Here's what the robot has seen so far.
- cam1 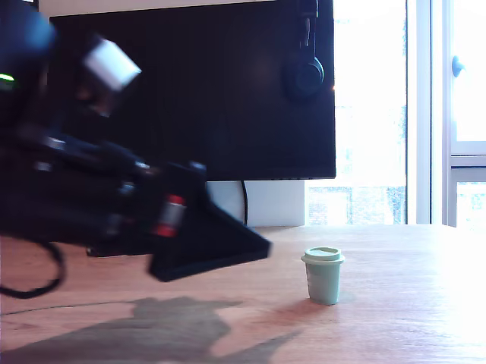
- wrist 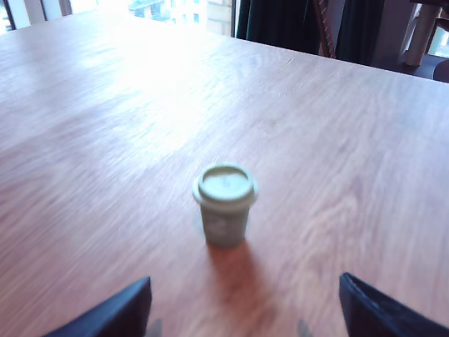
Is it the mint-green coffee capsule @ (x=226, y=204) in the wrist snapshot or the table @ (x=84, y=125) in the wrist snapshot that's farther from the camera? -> the table
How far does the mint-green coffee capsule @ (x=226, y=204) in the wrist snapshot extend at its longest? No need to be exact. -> 5 centimetres
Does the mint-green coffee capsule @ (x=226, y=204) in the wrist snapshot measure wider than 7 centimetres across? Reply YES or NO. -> NO
